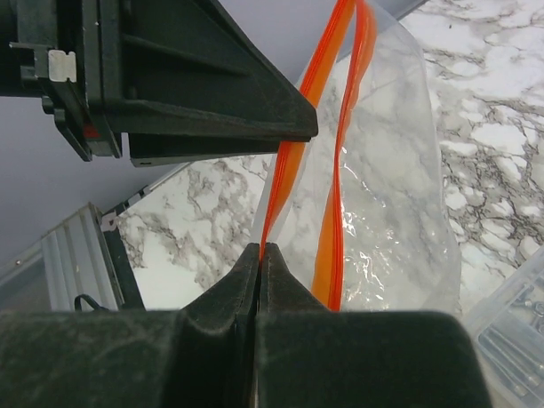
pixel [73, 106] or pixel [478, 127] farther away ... pixel [478, 127]
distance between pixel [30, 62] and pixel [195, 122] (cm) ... 5
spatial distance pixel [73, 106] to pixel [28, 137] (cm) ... 43
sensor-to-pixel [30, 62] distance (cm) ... 10
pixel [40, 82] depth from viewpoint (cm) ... 10
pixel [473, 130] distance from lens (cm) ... 41
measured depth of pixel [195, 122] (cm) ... 12
